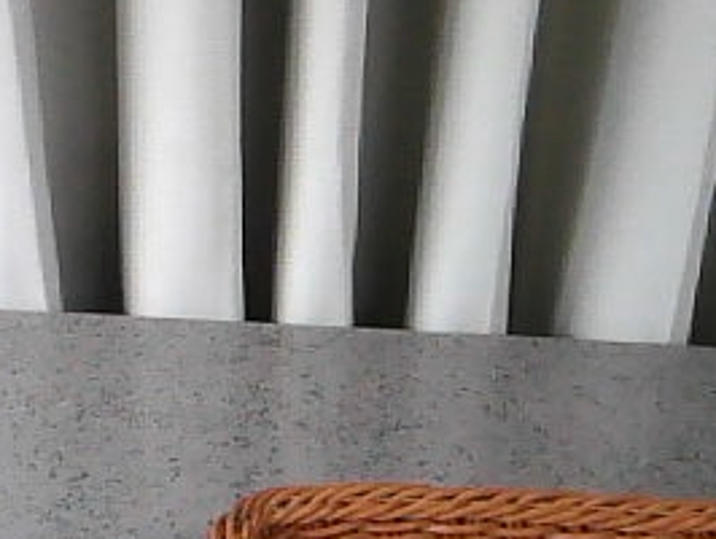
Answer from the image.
between point (x=566, y=510) and point (x=265, y=251) which is further from camera Answer: point (x=265, y=251)
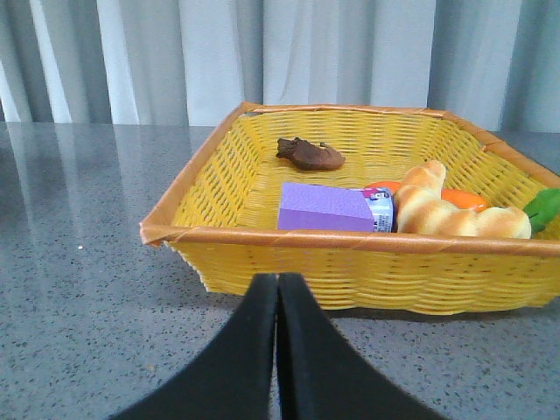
between point (x=419, y=256) and point (x=151, y=31) which is further from camera Answer: point (x=151, y=31)
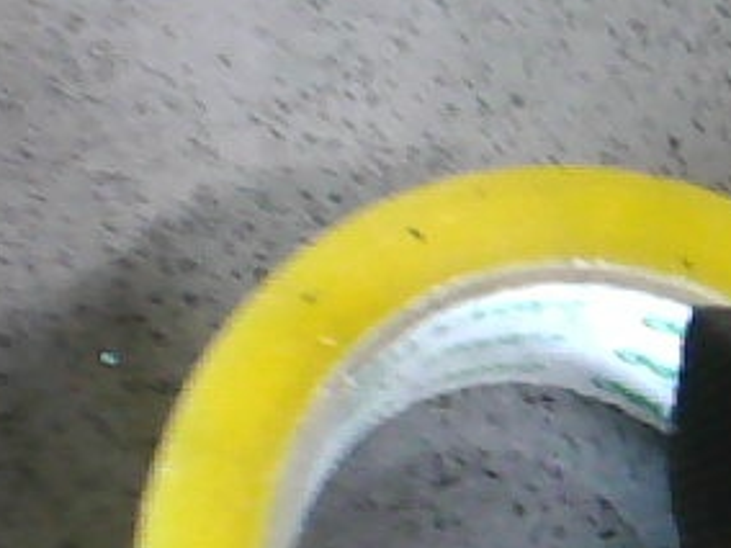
between point (x=624, y=219) and point (x=39, y=6) which is further from camera Answer: point (x=39, y=6)
